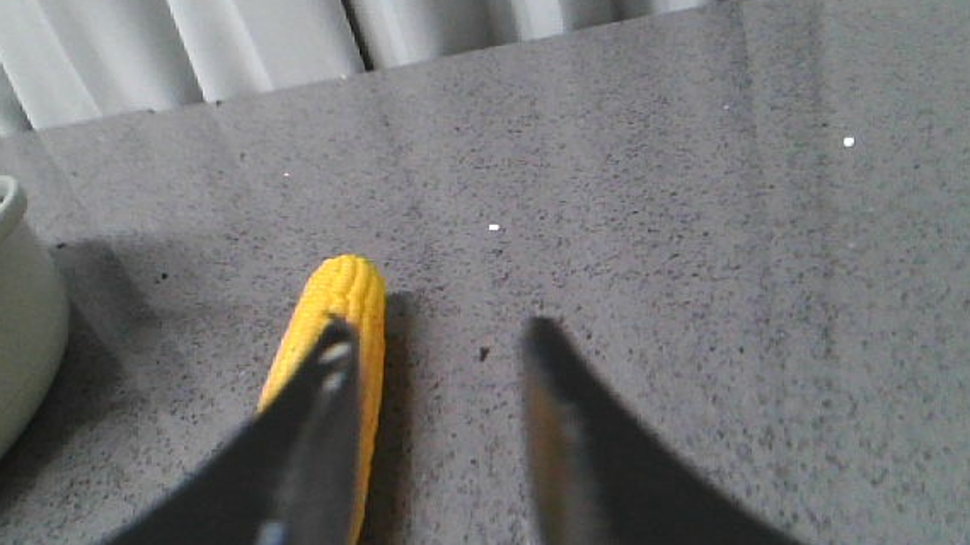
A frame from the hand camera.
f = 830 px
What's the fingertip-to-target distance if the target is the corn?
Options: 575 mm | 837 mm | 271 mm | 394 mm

271 mm

